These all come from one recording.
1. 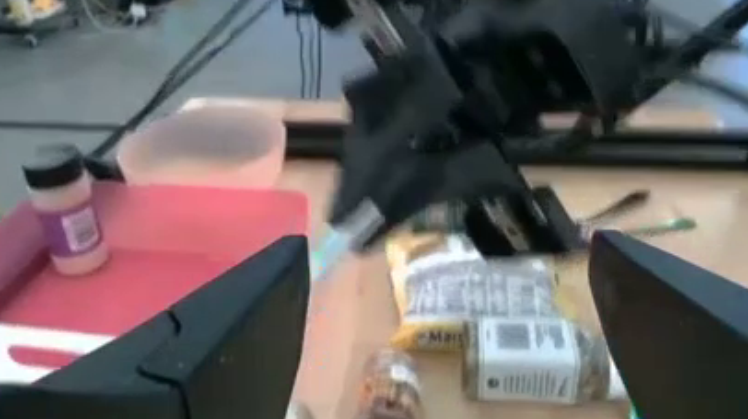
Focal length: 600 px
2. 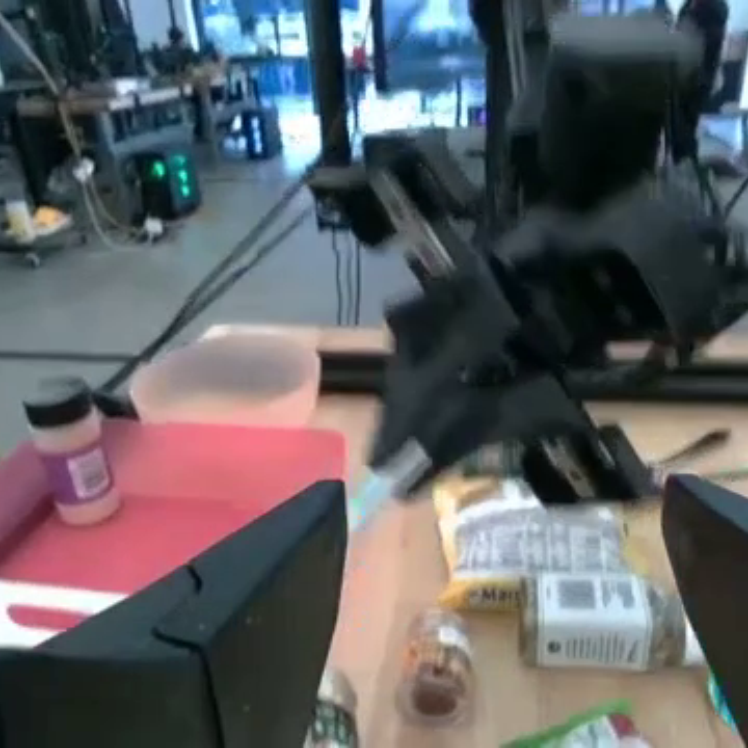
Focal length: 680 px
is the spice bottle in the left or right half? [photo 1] Right
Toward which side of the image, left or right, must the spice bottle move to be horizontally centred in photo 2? Left
